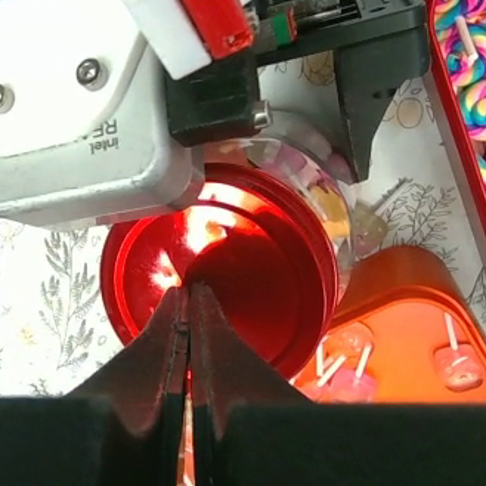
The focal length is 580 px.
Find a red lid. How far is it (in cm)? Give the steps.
Position in the image: (250, 240)
Edges: (108, 239), (337, 286)
Span in the image = √((337 − 108)² + (286 − 239)²) = 234 px
Physical span ≈ 5.8 cm
Depth = focal length × physical span ÷ span in the image = 580 × 5.8 ÷ 234 = 14.4 cm
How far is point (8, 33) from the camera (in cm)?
10.9
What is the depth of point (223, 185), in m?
0.134
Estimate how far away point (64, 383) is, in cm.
33.8
